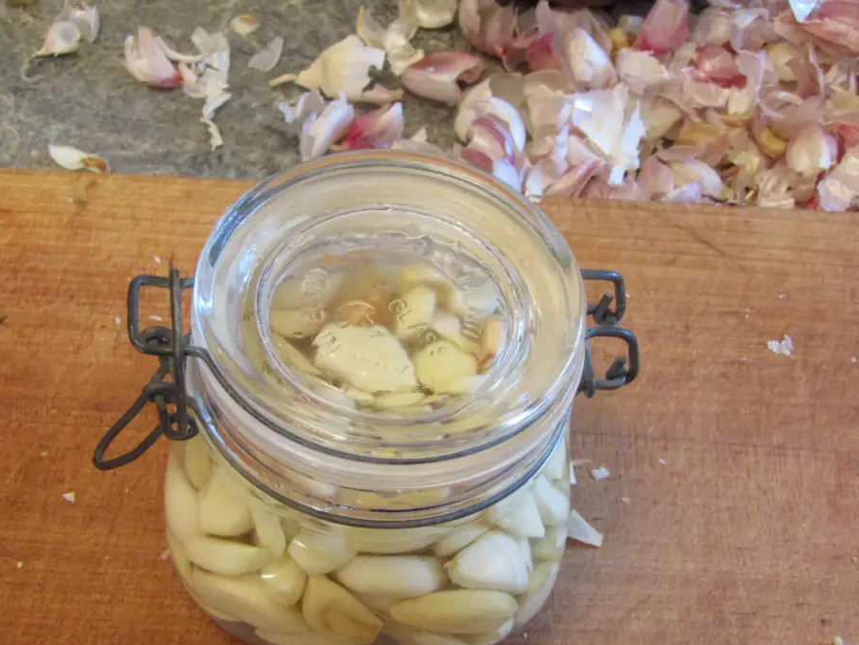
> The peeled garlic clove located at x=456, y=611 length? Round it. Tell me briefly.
About 0.03 meters, I think.
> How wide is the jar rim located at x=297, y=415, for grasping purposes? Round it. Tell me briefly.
0.09 meters wide.
